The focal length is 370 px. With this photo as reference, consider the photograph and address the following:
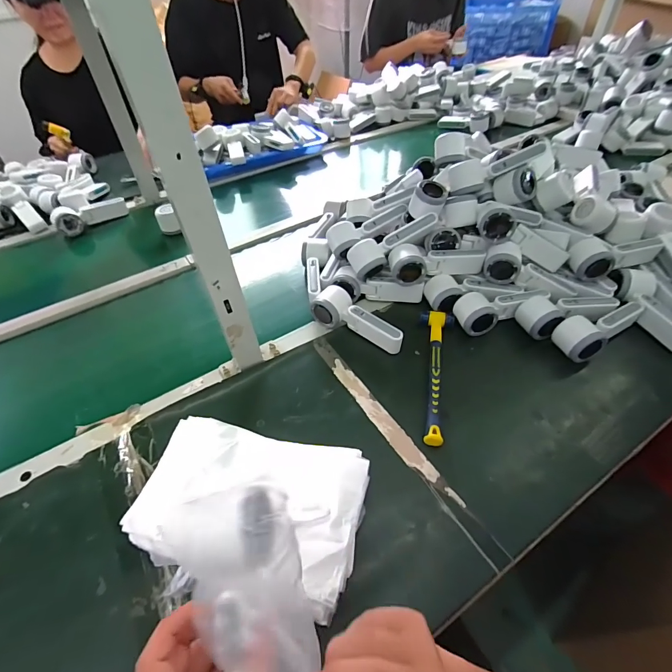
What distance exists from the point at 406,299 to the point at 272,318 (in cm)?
25.1

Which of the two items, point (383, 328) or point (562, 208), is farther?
point (562, 208)

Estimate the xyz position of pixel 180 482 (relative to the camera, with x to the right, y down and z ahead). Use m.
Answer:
(-0.176, 0.166, 0.422)

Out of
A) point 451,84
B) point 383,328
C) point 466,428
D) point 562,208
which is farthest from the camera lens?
point 451,84

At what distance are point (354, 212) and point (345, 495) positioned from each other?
1.816ft

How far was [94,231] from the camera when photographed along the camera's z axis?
955 mm

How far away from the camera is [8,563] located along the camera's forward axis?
42.0cm

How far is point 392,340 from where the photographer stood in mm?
592

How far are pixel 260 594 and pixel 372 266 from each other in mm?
507

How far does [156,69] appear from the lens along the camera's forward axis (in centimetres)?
31.2

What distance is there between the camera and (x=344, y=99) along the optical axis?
1359 millimetres

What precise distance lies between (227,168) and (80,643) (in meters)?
1.046

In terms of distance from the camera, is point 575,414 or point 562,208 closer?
point 575,414

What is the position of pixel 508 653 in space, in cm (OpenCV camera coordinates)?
(43.2, 79.6, 93.5)

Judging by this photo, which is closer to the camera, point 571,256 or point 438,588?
point 438,588

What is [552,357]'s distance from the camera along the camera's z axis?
2.000 feet

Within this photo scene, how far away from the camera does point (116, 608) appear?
40.1 centimetres

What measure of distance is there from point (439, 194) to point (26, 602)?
0.786m

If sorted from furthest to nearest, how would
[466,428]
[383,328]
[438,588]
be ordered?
[383,328], [466,428], [438,588]

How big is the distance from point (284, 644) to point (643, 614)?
0.805m

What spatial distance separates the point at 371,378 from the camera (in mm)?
606

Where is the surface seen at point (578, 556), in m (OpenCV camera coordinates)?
(0.695, 0.632, 1.070)

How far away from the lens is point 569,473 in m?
0.464
